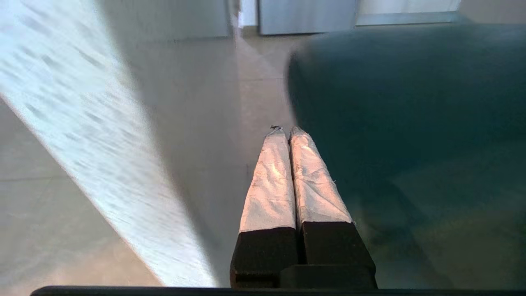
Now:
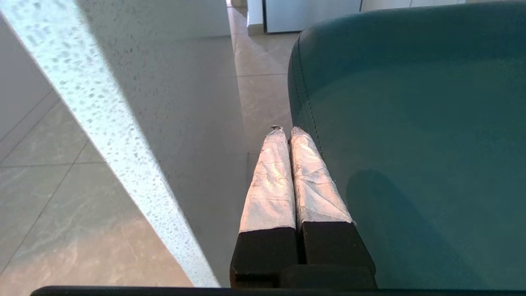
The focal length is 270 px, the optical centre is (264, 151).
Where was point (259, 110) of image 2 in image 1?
[257, 117]
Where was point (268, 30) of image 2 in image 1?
[262, 32]
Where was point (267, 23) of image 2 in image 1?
[262, 25]
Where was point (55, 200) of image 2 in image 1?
[34, 219]
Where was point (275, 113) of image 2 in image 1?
[273, 121]
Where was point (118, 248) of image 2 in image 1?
[111, 275]
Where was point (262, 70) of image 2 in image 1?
[257, 74]
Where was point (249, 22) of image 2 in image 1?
[242, 23]
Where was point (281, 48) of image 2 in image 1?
[276, 51]
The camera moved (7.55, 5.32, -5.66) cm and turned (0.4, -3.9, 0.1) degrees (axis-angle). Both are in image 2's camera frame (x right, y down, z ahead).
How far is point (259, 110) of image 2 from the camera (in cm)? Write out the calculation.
In image 1: (257, 117)
Lens distortion: small
With the camera's turn undone = (257, 117) rotated by (-0.4, 3.9, -0.1) degrees = (275, 119)
Disparity in x = 275 - 259 = 16 px
Pixels from centre = 275 - 264 = 11 px
Depth = (focal length × move right - pixels from centre × move ahead) / disparity = (270 × 7.55 - 11 × (-5.66)) / 16 = (2038.5 - (-62.26)) / 16 = 2100.76 / 16 = 131.3 cm
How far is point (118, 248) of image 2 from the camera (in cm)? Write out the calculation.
In image 1: (111, 275)
Lens distortion: small
With the camera's turn undone = (111, 275) rotated by (-0.4, 3.9, -0.1) degrees = (134, 273)
Disparity in y = 273 - 248 = 25 px
Pixels from centre = 273 - 151 = 122 px
Depth = (focal length × move down - pixels from centre × move ahead) / disparity = (270 × 5.32 - 122 × (-5.66)) / 25 = (1436.4 - (-690.52)) / 25 = 2126.92 / 25 = 85.1 cm
